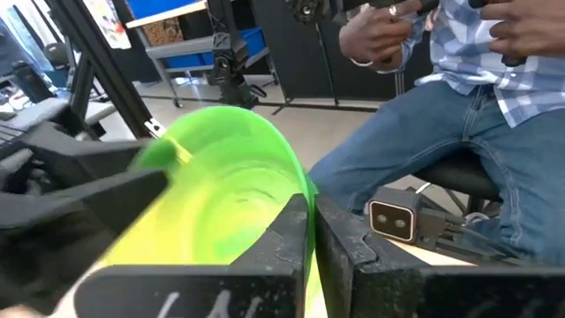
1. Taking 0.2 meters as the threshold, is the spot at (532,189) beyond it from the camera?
yes
